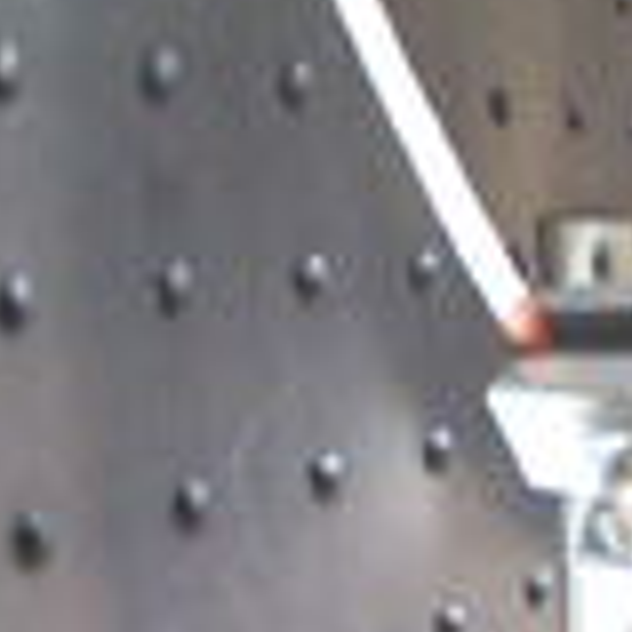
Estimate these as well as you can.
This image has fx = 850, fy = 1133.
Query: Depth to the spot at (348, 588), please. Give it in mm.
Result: Roughly 140 millimetres.
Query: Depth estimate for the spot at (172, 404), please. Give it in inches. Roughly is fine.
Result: Maybe 5 inches.
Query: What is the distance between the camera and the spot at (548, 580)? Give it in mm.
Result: The spot at (548, 580) sits about 168 millimetres away.
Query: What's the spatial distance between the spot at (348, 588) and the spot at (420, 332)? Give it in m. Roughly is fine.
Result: Looks like 0.04 metres.
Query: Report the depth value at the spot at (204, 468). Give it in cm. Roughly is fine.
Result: The camera is 13 centimetres from the spot at (204, 468).
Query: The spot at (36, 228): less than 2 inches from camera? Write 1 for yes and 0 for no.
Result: 0
